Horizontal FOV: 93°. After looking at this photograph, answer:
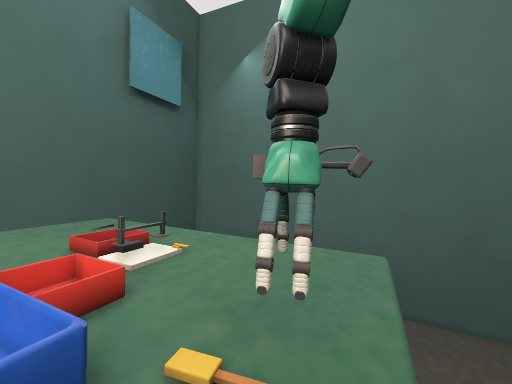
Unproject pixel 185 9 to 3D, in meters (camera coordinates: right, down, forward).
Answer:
(-0.650, -1.683, 2.236)

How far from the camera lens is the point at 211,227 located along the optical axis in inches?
95.40

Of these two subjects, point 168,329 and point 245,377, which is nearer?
point 245,377

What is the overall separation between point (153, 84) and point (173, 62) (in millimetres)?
333

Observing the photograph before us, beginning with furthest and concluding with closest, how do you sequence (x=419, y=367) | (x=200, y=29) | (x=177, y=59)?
(x=200, y=29)
(x=177, y=59)
(x=419, y=367)

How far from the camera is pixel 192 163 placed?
2420mm

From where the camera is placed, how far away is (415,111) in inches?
65.73

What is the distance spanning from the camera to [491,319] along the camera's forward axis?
1.525 m

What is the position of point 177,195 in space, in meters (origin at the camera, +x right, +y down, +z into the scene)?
(-0.729, 0.032, 2.251)

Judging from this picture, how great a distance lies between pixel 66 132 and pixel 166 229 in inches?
36.30

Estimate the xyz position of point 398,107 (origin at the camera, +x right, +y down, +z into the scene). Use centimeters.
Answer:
(100.6, -59.7, 171.2)

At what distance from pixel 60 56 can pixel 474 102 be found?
2.501 m

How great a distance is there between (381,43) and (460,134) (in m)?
0.833

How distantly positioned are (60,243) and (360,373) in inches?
37.40

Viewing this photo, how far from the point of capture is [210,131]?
7.876ft

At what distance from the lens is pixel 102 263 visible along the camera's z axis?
0.488 m

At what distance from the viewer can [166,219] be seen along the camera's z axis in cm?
214.3

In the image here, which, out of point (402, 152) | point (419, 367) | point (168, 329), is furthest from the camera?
point (402, 152)

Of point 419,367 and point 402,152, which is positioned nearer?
point 419,367

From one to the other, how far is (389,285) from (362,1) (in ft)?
6.878

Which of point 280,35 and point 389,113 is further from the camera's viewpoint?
point 389,113

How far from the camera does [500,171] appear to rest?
149.0 centimetres

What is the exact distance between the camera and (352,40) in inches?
72.01
